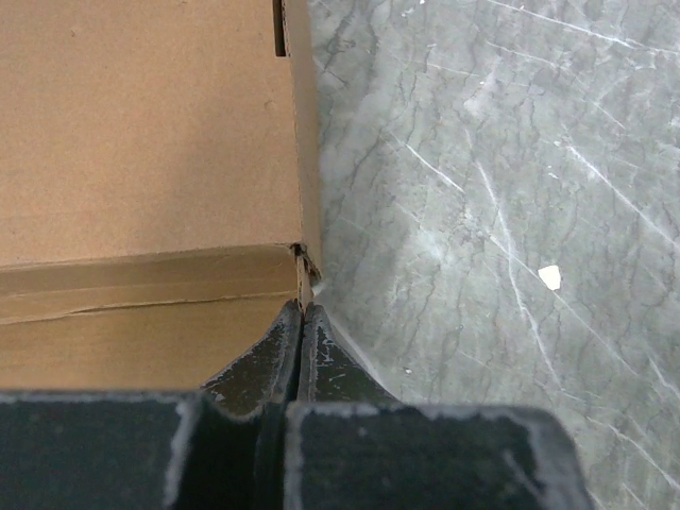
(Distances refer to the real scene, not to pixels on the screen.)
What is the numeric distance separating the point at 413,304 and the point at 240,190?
87 mm

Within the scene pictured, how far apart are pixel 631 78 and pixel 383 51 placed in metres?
0.112

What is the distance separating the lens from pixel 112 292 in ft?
0.549

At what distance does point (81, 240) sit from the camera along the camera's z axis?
131 mm

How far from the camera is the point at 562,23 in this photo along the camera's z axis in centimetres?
21.5

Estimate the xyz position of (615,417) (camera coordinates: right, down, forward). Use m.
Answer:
(0.104, 0.061, 0.174)

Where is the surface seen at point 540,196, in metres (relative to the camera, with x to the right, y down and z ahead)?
(0.084, -0.025, 0.195)

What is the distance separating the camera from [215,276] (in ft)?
0.519

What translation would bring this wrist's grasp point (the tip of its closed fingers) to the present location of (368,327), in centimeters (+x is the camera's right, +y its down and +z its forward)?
(2.2, 1.0, 3.4)

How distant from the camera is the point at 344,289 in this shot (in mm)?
186

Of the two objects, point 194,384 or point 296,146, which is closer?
point 296,146

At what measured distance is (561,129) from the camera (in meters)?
0.202

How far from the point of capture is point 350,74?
0.210m

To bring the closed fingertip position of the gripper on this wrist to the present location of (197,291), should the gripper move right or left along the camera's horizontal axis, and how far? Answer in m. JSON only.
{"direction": "left", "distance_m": 0.044}

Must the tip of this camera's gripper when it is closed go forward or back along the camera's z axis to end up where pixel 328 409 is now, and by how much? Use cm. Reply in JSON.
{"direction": "back", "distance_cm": 11.6}

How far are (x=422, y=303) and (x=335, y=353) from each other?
9.3cm

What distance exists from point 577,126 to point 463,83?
0.053 metres

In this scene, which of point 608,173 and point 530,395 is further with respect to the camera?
point 608,173

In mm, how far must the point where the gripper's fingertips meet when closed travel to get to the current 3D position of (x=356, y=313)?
39

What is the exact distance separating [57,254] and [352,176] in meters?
0.115

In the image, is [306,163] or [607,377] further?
[607,377]

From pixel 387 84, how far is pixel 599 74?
0.313ft

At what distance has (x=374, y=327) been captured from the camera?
0.183 metres

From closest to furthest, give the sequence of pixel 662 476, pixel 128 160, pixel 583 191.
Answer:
pixel 128 160
pixel 662 476
pixel 583 191

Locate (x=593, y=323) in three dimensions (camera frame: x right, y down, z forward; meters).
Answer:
(0.099, 0.027, 0.182)

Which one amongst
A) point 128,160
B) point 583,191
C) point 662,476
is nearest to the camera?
point 128,160

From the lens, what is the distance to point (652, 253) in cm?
18.8
